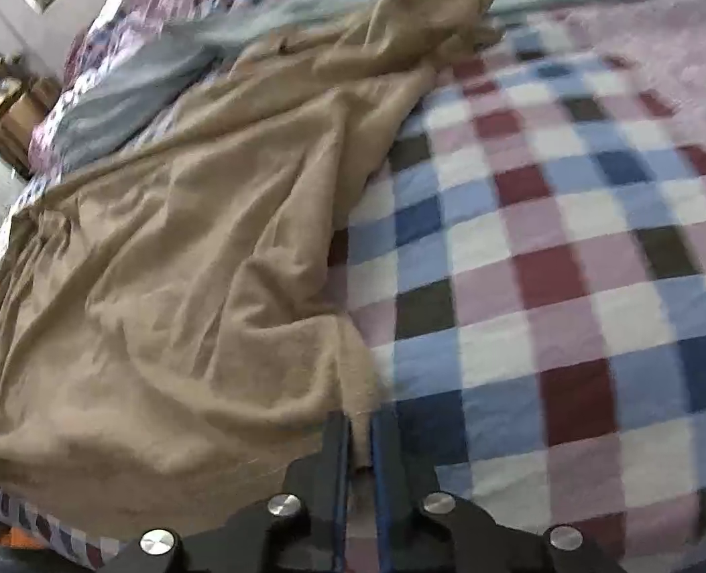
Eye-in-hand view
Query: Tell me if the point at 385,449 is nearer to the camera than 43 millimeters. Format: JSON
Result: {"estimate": false}
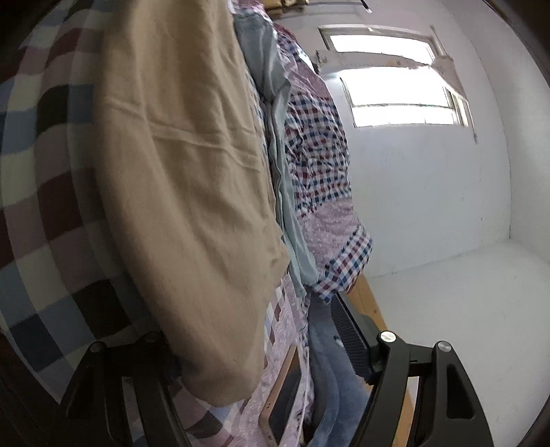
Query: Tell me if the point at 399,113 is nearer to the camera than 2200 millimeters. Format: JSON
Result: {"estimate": true}
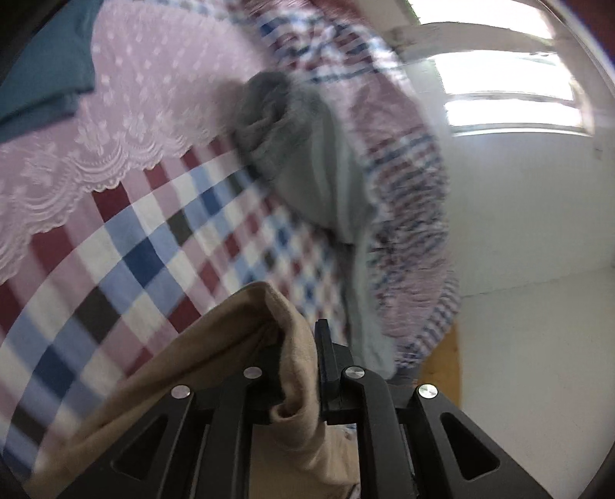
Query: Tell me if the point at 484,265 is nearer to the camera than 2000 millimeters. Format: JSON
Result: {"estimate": true}
